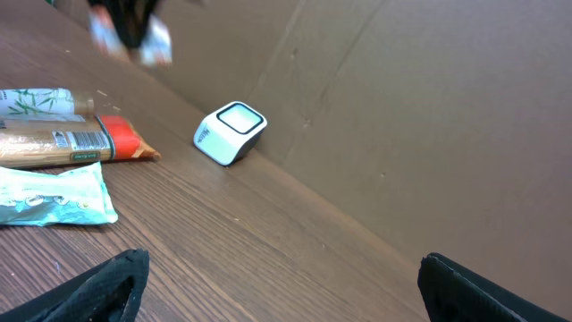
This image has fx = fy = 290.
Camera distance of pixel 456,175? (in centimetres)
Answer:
56.4 cm.
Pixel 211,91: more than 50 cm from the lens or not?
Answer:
Yep.
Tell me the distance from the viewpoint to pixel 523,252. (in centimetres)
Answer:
54.9 cm.
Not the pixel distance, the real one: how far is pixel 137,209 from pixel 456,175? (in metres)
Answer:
0.559 m.
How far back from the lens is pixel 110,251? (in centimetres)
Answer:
28.5 cm.
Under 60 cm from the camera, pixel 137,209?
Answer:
Yep.
